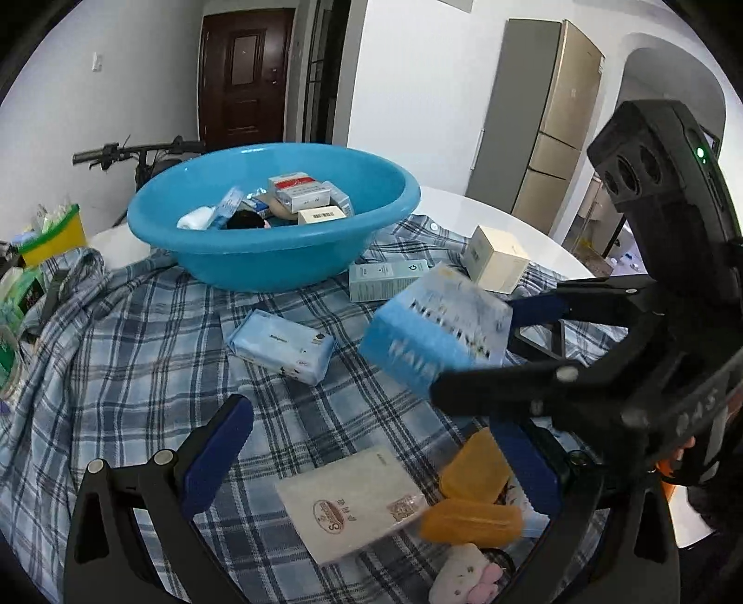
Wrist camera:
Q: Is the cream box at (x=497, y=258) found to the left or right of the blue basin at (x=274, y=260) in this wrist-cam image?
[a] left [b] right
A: b
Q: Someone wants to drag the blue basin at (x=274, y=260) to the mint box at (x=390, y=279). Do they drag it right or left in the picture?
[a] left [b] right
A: b
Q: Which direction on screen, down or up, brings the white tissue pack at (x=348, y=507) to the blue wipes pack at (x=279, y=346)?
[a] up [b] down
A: a
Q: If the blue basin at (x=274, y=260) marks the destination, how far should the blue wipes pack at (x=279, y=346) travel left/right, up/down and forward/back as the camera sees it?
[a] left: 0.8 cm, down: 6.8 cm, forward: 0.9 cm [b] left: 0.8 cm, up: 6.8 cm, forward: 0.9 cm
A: b
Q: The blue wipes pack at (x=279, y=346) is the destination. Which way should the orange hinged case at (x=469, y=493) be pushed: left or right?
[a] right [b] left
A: b
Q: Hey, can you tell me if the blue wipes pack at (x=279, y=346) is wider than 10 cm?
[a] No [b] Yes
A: a
